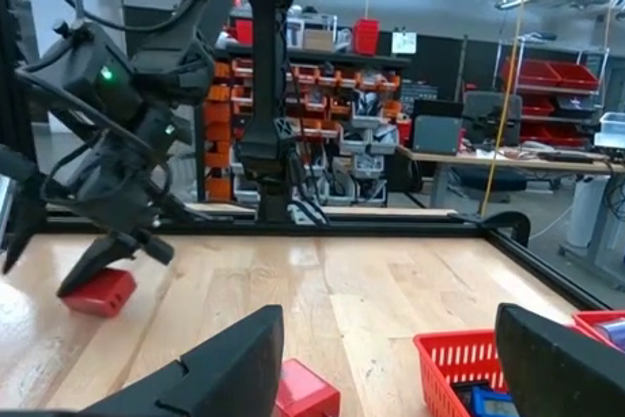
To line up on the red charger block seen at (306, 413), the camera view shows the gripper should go down.
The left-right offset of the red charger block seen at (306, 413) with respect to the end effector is 1.5 inches left.
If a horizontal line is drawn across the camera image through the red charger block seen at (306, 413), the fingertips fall above it.
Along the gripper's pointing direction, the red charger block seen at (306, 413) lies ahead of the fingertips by 5.9 inches.
